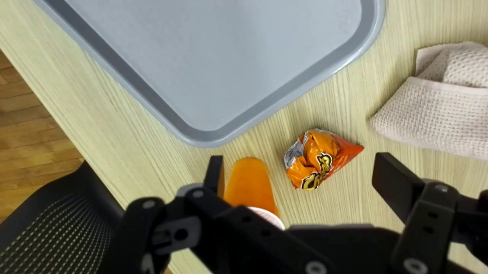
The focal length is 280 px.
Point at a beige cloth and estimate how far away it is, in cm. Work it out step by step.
Location: (442, 106)
Opposite edges: (428, 46), (428, 148)
Apparent size = 148 - 46 = 102 px
Actual size ~ 12.1 cm
Depth = focal length * actual size / apparent size = 280 * 12.1 / 102 = 33.2 cm
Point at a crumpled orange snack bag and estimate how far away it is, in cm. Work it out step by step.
Location: (322, 158)
Opposite edges: (288, 177), (340, 136)
Apparent size = sqrt((340 - 288)**2 + (177 - 136)**2) = 66 px
Actual size ~ 8.7 cm
Depth = focal length * actual size / apparent size = 280 * 8.7 / 66 = 36.9 cm
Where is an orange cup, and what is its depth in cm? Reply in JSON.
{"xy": [250, 183], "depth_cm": 36.7}
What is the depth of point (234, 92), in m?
0.37
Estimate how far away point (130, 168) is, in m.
0.45
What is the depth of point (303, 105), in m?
0.38
